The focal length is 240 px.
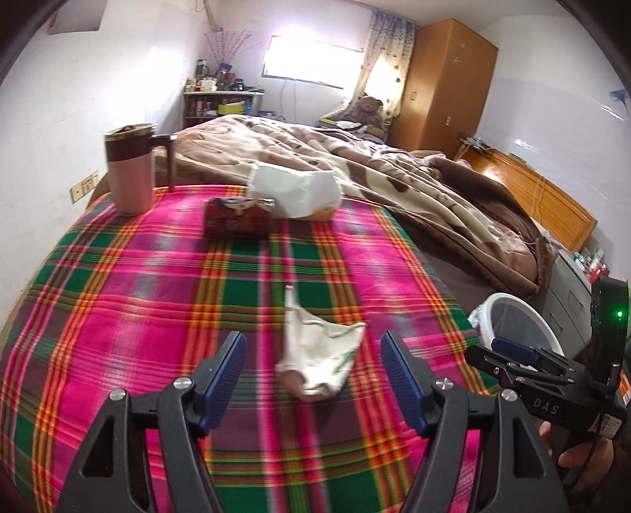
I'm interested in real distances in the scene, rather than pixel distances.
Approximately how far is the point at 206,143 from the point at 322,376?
79.7 centimetres

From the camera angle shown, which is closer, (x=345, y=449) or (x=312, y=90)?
(x=345, y=449)

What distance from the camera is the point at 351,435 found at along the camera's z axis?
0.149 metres

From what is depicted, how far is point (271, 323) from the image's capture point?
0.213 metres

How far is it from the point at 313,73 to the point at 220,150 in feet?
6.861

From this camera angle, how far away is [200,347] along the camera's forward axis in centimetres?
17.8

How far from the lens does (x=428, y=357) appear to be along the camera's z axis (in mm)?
215

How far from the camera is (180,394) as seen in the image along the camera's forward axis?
65mm

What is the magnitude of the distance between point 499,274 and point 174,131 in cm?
248.2

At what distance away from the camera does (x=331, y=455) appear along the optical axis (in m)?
0.135

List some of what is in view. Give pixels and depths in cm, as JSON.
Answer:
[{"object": "crumpled cream paper carton", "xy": [320, 355], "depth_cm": 18.1}, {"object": "brown blanket", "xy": [414, 190], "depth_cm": 69.7}, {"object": "plaid cloth", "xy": [118, 296], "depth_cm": 18.6}, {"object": "bin", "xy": [517, 324], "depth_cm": 33.8}, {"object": "tissue pack", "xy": [296, 191], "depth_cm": 32.8}, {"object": "red can", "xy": [239, 221], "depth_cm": 27.0}]

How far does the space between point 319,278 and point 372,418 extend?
15.9 centimetres

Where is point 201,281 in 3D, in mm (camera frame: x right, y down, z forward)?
(-113, 10, 230)

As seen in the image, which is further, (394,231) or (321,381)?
(394,231)

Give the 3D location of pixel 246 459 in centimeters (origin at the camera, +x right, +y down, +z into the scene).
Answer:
(-4.4, 12.5, 12.2)

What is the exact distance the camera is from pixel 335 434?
14.9 cm

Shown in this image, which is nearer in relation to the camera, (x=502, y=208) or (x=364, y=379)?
(x=364, y=379)

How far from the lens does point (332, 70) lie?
6.171 ft
